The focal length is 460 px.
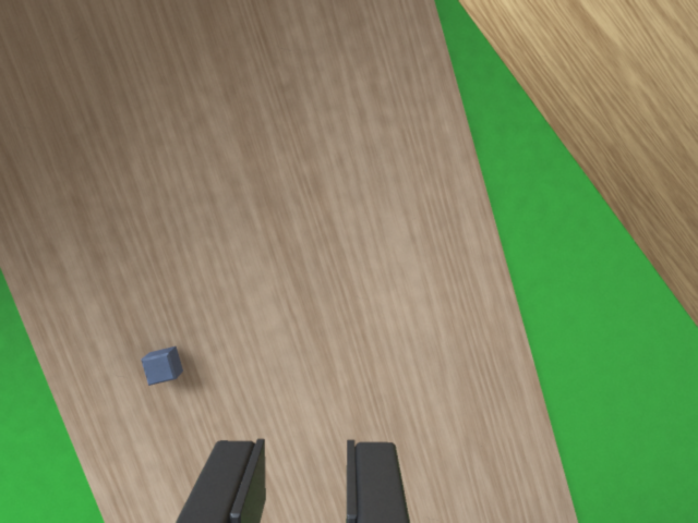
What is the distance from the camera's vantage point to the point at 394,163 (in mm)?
330

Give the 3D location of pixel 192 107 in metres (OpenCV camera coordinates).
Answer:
(-0.107, -0.106, 0.317)

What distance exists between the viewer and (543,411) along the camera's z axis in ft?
1.170

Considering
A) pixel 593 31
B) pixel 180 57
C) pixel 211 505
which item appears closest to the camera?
pixel 211 505

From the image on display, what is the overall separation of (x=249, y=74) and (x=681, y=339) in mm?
380

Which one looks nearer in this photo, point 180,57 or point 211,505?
point 211,505

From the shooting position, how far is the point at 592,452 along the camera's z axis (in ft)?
1.198

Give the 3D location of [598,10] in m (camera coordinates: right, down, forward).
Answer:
(0.511, -0.516, 0.950)

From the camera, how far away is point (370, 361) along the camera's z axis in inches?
13.53

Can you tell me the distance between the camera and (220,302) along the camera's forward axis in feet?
1.089

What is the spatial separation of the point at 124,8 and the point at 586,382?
42.8 centimetres

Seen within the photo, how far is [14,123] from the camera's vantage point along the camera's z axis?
31.1 centimetres

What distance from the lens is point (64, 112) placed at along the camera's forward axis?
31.2cm

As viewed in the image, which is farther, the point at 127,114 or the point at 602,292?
the point at 602,292

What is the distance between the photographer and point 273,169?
32.5 cm

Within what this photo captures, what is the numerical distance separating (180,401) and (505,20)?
0.953m

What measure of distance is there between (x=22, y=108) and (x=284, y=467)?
0.311 m
